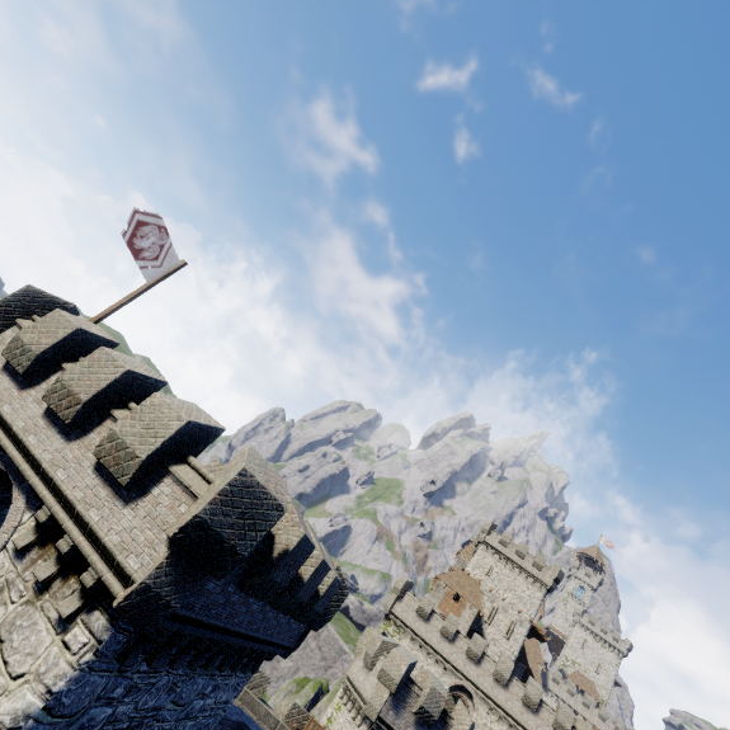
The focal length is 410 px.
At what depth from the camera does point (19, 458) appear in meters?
9.68

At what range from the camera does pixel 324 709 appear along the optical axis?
41635 millimetres

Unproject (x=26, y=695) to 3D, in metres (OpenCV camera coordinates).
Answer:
(-5.80, 5.66, 7.22)

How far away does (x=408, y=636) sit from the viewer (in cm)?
4311

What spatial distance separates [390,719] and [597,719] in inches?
3261

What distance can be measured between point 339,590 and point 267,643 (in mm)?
3881

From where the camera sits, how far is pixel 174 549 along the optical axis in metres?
7.85

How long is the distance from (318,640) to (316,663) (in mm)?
3468

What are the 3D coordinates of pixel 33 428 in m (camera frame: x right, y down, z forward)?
(-8.00, 1.54, 10.08)

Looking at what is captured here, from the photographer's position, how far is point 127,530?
8306 millimetres

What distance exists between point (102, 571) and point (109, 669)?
1904 millimetres

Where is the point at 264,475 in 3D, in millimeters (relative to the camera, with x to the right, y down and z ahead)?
(-2161, 2399, 8900)

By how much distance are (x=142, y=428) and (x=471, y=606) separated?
55624mm

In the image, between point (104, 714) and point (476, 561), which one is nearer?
point (104, 714)

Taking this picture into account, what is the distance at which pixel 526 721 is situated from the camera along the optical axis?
3786cm

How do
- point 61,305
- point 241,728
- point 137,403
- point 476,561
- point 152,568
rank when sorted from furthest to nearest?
point 476,561
point 241,728
point 61,305
point 137,403
point 152,568

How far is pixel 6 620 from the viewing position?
7973mm

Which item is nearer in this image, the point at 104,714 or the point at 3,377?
the point at 104,714

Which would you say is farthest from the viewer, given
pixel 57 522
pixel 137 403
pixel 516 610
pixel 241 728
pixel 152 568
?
pixel 516 610

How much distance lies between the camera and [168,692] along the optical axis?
33.9 ft

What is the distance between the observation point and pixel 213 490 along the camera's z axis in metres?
8.21

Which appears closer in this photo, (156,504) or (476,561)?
(156,504)

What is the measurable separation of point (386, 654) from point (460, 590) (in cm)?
3105
